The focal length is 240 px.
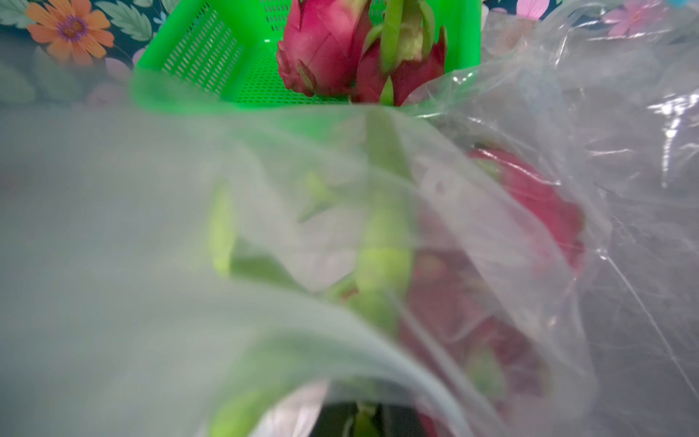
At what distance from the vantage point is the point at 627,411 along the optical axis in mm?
183

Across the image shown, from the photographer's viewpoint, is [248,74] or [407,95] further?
[248,74]

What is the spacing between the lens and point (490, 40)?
355 millimetres

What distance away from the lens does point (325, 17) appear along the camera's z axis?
0.259 meters

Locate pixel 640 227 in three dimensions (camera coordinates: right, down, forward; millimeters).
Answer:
(261, 13, 227)

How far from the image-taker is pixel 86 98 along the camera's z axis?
46.2 cm

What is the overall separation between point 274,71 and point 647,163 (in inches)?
19.33

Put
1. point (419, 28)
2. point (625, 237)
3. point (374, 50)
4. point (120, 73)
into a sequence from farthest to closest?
point (120, 73) > point (625, 237) > point (374, 50) > point (419, 28)

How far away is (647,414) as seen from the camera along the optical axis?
0.181 m

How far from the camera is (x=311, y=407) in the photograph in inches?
5.84

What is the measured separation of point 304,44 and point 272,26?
0.659ft

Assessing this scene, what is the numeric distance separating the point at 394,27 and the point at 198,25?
32.3 centimetres

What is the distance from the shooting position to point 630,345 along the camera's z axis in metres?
0.197

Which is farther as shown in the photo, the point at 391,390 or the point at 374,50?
the point at 374,50

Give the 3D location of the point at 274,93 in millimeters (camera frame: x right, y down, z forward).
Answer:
(-135, -175, 381)

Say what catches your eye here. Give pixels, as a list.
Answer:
- bagged dragon fruit (537, 197)

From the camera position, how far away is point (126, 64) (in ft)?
1.593

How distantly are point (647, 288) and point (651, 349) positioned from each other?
0.046 m
